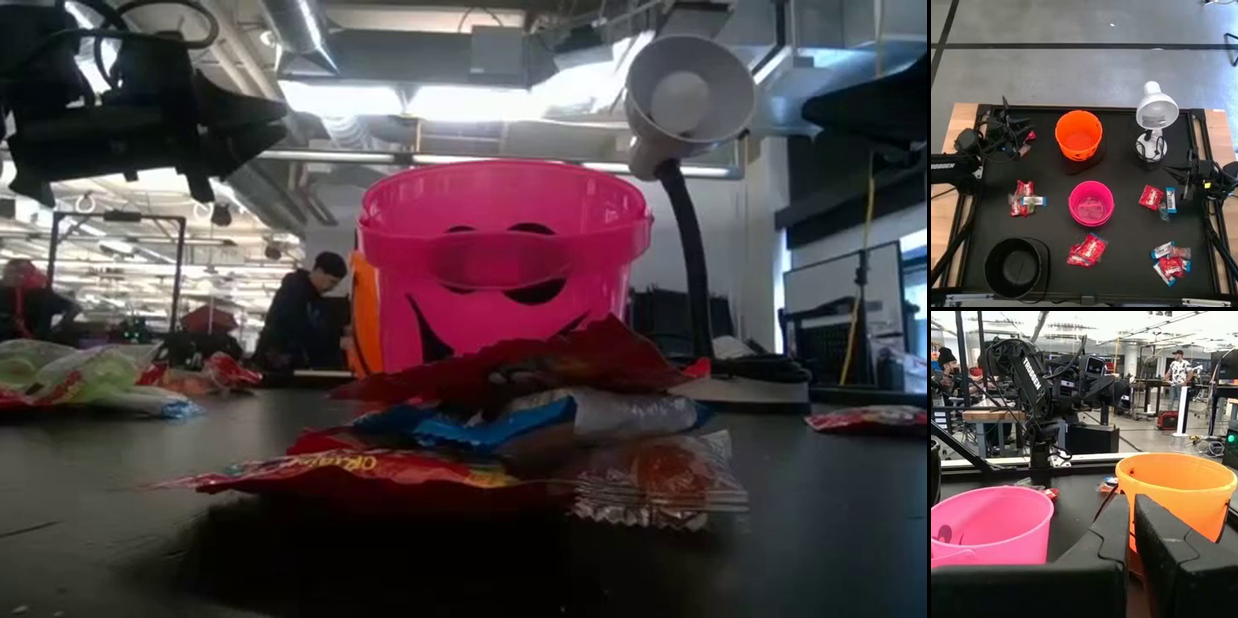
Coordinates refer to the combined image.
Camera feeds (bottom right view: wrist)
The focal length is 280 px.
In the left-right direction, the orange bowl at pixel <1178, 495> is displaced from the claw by 85 mm to the right.
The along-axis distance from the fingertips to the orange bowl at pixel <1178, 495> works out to 212 mm.
